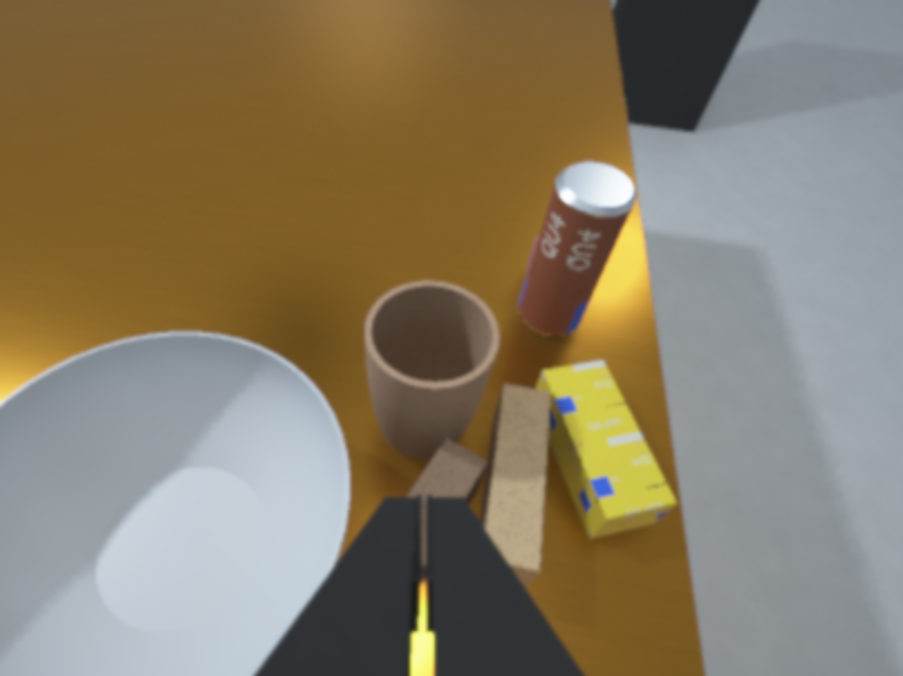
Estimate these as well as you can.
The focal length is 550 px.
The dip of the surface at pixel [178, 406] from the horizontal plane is 46°.
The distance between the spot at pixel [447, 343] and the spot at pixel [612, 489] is 138 millimeters.
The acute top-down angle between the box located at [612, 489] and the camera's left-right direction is 75°.
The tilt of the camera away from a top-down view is 38°.
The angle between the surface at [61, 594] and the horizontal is 33°.
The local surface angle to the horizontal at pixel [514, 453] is 0°.
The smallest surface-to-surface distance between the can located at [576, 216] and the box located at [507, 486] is 81 millimeters.
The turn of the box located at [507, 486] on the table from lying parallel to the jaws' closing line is 80°.
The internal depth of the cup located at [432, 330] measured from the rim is 102 millimeters.
